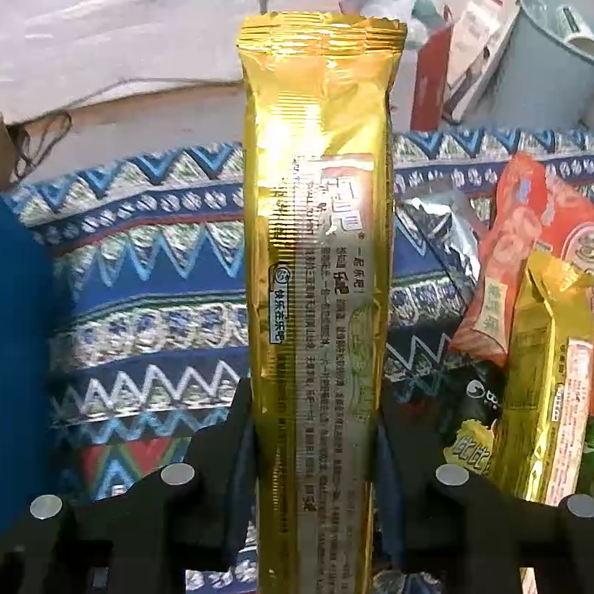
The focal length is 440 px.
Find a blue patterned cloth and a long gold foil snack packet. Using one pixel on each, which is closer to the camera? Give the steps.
Blue patterned cloth: at (142, 237), depth: about 24.0 cm
Long gold foil snack packet: at (319, 75), depth: about 9.4 cm
Compare the depths: 9.4 < 24.0
Closer to the camera: long gold foil snack packet
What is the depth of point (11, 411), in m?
0.162
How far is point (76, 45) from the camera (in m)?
0.653
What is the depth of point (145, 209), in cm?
24.8
